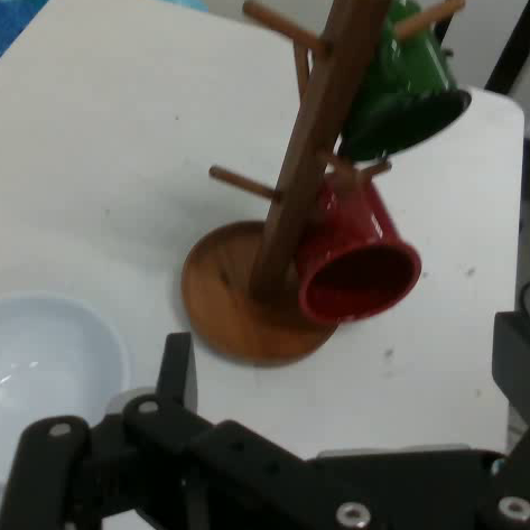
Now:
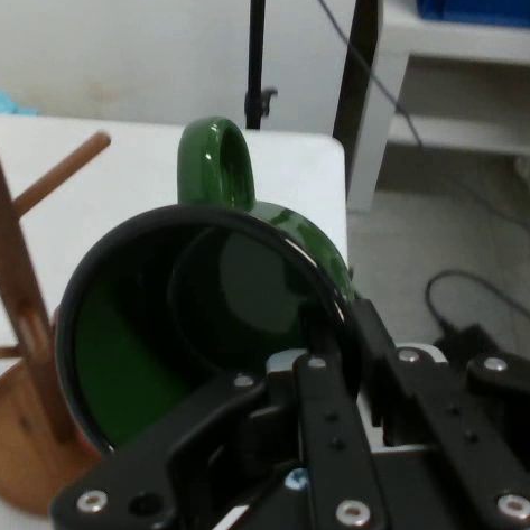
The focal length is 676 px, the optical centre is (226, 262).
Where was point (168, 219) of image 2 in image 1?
moved
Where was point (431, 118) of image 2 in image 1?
out of view
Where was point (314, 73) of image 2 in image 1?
[472, 55]
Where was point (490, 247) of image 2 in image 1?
out of view
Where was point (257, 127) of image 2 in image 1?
hidden
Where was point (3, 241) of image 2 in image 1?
[350, 74]
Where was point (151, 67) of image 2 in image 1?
[316, 16]
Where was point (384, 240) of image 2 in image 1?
hidden
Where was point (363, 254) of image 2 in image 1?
hidden
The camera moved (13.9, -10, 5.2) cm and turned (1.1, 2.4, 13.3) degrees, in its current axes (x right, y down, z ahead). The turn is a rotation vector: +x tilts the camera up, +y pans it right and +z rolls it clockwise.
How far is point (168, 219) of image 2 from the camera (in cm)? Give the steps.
Match in image 1: it moved, so can't triangulate
Depth ~ 18.2 cm
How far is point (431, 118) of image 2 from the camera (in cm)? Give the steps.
Match in image 1: out of view, so can't triangulate
Depth ~ 130.4 cm
